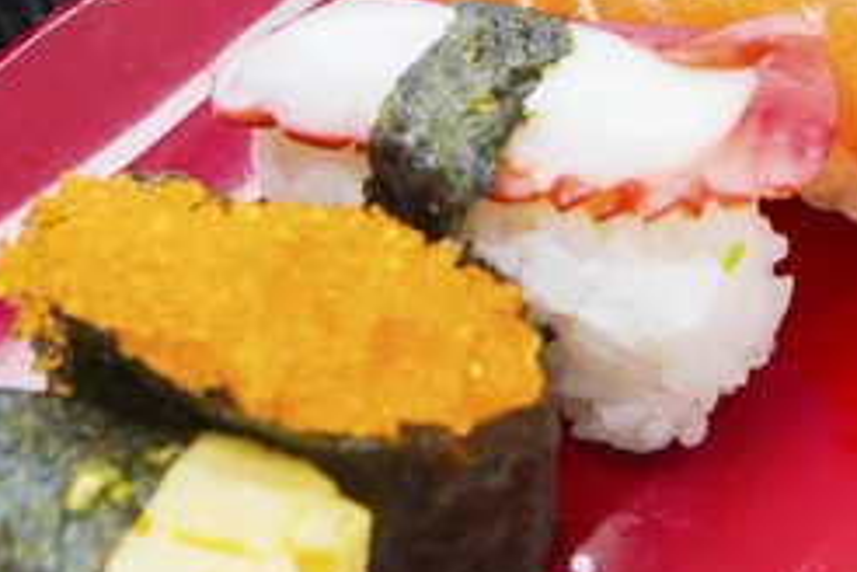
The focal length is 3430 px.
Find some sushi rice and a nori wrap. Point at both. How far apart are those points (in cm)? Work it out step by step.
Sushi rice: at (604, 298), depth ≈ 33.5 cm
Nori wrap: at (458, 113), depth ≈ 33.3 cm
Offset in the image plane ≈ 2.3 cm
Depth offset = 33.5 − 33.3 = 0.2 cm
Total distance = √(offset in the image plane² + depth offset²) = √(2.3² + 0.2²) = 2.3 cm
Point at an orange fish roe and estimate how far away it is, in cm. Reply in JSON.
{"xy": [273, 308], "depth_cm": 31.0}
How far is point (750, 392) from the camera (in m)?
0.352
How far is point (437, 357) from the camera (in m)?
0.311
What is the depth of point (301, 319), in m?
0.310
